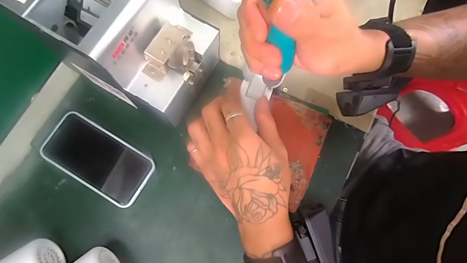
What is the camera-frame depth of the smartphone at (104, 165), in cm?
34.9
